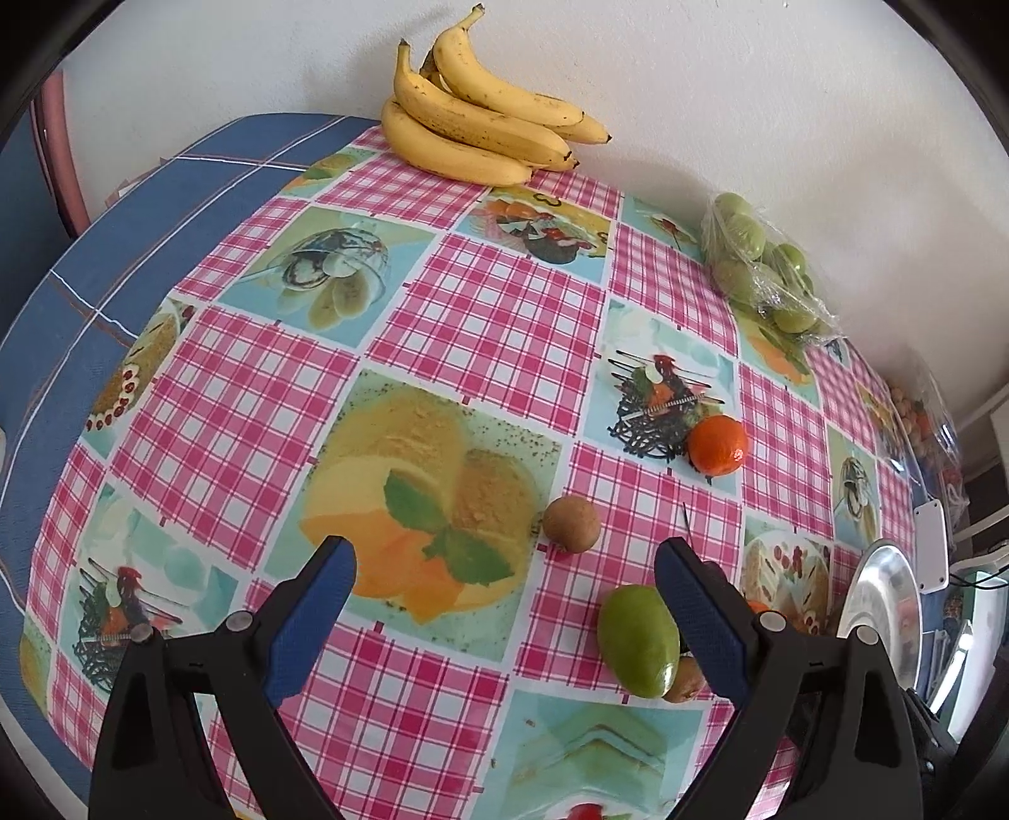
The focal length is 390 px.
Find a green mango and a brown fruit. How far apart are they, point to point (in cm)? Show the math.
Green mango: at (639, 636), depth ≈ 13.8 cm
Brown fruit: at (572, 525), depth ≈ 16.3 cm
Difference in the image plane ≈ 5.2 cm
Depth difference = 16.3 - 13.8 = 2.5 cm
Total distance = √(difference in the image plane² + depth difference²) = √(5.2² + 2.5²) = 5.8 cm
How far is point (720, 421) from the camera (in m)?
0.197
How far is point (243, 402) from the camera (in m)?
0.173
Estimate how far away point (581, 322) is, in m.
0.246
